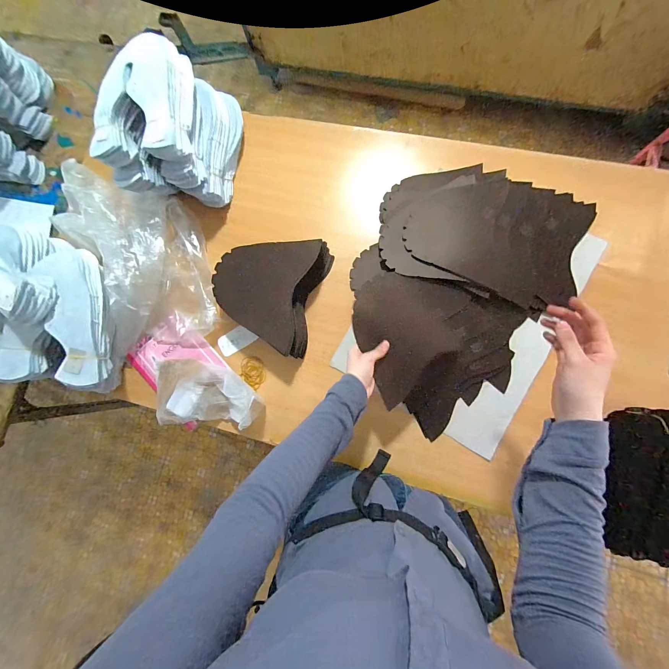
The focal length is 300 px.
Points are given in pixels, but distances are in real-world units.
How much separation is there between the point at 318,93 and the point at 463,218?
1.268m

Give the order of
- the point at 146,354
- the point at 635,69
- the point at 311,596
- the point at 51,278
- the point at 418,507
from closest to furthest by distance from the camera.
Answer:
the point at 311,596
the point at 418,507
the point at 51,278
the point at 146,354
the point at 635,69

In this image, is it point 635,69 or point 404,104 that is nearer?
point 635,69

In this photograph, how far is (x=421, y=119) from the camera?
1.409m

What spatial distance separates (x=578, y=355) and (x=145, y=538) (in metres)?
1.775

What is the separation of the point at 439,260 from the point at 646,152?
1.266 meters

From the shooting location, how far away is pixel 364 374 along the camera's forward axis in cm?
51.4

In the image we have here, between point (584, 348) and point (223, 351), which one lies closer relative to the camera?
point (584, 348)

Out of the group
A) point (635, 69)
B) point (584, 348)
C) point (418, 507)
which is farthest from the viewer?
point (635, 69)

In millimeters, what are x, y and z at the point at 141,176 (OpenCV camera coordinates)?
(-414, -339, 647)

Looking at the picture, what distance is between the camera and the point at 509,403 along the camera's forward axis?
63.2 centimetres

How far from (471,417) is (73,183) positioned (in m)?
1.067

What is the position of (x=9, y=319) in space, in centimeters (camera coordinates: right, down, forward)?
(-60.7, -2.9, 56.4)

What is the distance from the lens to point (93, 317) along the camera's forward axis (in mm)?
616

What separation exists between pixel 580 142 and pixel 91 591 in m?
2.967

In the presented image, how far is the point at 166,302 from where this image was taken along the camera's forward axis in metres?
0.709

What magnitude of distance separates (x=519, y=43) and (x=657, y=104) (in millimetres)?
560

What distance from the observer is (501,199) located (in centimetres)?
64.0

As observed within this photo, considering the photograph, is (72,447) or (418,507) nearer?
(418,507)

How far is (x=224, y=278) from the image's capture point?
659 millimetres

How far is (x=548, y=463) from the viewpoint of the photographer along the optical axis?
373 millimetres

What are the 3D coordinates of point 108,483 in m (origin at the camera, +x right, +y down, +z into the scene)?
(-1.069, 0.704, 1.425)

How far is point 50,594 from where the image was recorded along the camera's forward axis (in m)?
1.402
